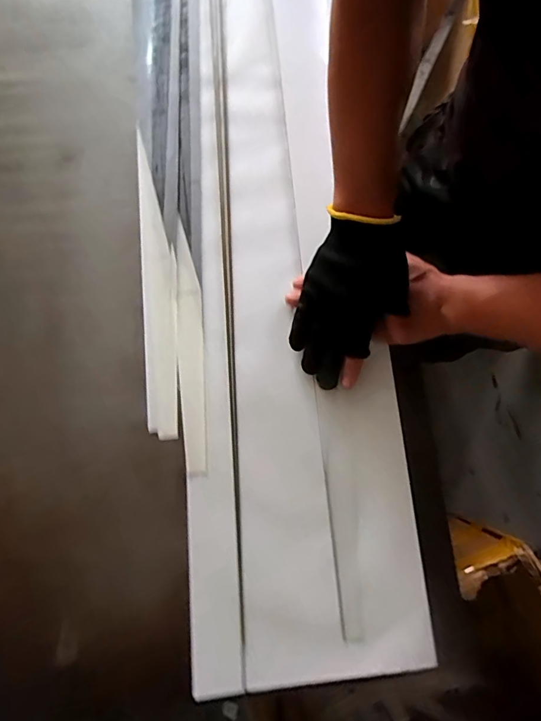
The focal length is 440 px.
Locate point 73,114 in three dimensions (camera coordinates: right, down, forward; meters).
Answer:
(-0.261, -0.328, 0.543)

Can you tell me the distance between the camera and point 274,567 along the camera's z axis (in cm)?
49.5

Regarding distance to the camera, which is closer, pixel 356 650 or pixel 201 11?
pixel 356 650

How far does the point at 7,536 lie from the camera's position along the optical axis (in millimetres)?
469

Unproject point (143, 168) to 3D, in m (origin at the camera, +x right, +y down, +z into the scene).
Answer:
(-0.162, -0.248, 0.532)

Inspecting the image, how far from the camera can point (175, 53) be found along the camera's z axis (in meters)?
0.561

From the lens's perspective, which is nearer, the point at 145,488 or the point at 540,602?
the point at 145,488

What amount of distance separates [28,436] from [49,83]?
0.460 m

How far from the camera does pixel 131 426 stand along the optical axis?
50.0cm

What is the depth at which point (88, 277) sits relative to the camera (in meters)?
0.534

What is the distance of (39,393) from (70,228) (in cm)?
20.3

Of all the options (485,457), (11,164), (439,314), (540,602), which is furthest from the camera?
(485,457)

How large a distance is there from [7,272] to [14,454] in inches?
8.34

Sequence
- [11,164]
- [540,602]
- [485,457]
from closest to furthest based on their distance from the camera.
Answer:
[11,164]
[540,602]
[485,457]

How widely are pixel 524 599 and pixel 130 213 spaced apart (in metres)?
0.996

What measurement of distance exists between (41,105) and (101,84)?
8.6cm

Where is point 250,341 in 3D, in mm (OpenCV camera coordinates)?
(-23, -27, 518)

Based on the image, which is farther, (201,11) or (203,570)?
(201,11)

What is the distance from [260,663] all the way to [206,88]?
0.667 meters

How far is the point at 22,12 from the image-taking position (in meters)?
0.563

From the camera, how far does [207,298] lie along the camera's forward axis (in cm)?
52.2

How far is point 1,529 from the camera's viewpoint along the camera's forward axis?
1.535ft

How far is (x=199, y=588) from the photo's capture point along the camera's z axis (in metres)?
0.483
